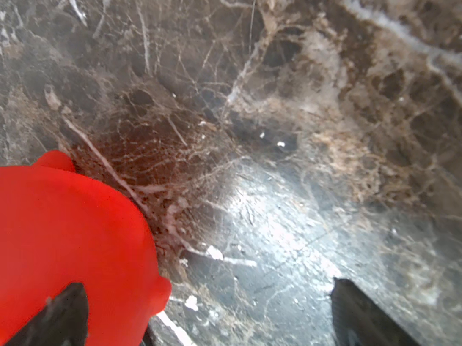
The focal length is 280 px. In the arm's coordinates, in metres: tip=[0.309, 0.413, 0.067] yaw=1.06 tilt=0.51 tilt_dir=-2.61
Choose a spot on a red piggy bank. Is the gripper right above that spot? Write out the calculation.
Red piggy bank: at (17, 232)
Spot straight below the gripper: (257, 222)
Gap right in the image ≈ -0.078 m
Gap up in the image ≈ 0.010 m (as if seen from straight overhead; perspective puts the point's pixel below the landing spot)
Image right, in the arm's axes = (cos(yaw), sin(yaw)) = (cos(1.06), sin(1.06)) = (0.489, 0.872)
Image up, in the arm's axes = (-sin(yaw), cos(yaw)) = (-0.872, 0.489)
Move = gap right × image right + gap up × image up = -0.078 × (0.489, 0.872) + 0.010 × (-0.872, 0.489) = (-0.047, -0.063) m
Target = tip + move = (0.309, 0.413) + (-0.047, -0.063) = (0.262, 0.350) m
Distance to move = √((-0.047)² + (-0.063)²) = 0.079 m
Lined up (within 0.02 m)? 0.079 ≥ 0.02, so no
